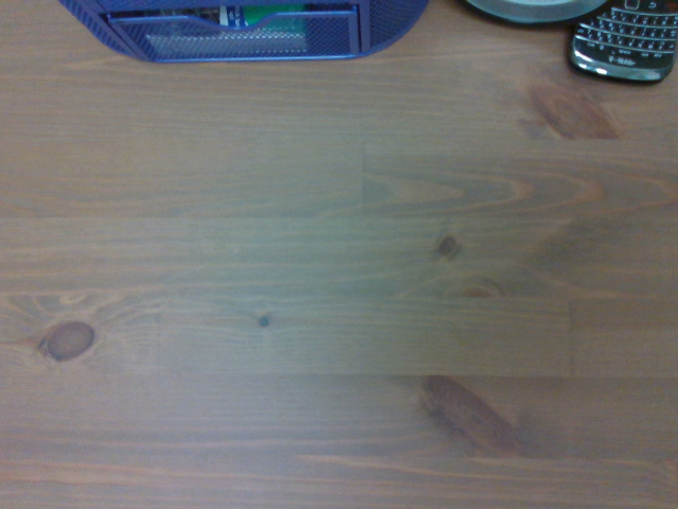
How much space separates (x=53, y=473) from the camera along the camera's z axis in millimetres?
358

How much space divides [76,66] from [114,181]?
0.072 meters

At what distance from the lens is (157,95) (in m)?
0.371

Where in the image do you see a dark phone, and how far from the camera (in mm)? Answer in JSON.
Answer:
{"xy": [625, 44], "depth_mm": 349}

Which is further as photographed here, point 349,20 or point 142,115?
point 142,115

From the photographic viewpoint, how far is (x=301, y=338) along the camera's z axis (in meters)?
0.357

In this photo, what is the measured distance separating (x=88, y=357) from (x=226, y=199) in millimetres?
116

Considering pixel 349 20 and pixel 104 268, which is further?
pixel 104 268

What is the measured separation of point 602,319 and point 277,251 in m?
0.182

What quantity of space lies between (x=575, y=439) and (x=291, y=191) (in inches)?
8.08

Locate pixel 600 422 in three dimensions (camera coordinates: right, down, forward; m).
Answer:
(0.139, 0.094, 0.348)

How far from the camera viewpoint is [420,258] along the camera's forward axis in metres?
0.356

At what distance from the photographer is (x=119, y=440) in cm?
35.7

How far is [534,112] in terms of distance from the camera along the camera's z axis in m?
0.358

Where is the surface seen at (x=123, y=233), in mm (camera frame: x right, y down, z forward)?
(-123, -8, 366)

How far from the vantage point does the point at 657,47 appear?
349 mm

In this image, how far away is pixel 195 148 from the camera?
0.368 metres
